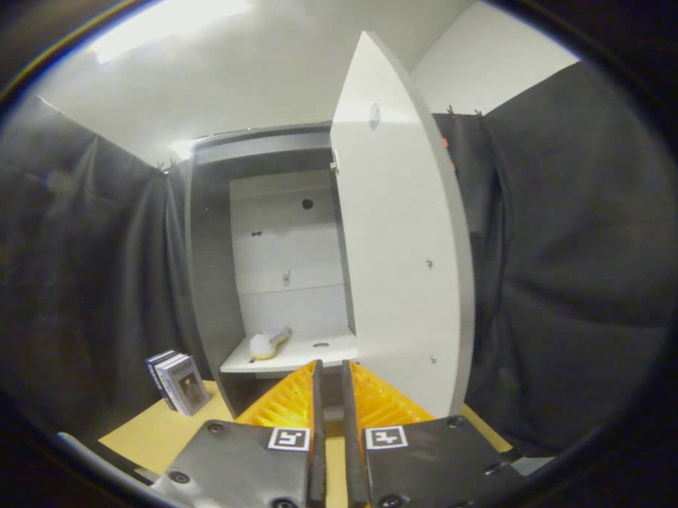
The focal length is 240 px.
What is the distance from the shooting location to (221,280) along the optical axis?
593 mm

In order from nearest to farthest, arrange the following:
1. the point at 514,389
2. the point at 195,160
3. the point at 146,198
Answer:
the point at 195,160
the point at 514,389
the point at 146,198

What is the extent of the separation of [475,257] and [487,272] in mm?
100

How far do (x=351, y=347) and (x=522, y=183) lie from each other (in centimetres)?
100.7

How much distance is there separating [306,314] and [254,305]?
0.557ft

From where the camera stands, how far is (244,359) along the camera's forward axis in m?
0.506

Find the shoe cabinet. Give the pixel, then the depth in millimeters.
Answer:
[209, 285], 510 millimeters

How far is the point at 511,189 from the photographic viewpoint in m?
0.856

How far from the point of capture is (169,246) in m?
1.013

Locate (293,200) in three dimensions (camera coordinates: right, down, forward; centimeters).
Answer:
(-14.9, -20.4, 77.3)

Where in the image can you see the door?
[399,248]

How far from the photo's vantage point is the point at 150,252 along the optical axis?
91.1 cm

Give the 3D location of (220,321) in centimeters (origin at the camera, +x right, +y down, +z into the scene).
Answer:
(-29.4, 19.1, 53.2)

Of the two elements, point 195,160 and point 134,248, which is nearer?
point 195,160

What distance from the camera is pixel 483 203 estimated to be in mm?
914

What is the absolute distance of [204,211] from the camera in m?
0.524

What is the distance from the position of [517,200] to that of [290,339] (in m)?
1.092

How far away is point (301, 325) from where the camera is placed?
74.0 cm

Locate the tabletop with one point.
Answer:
[164, 434]

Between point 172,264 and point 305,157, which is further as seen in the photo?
point 172,264
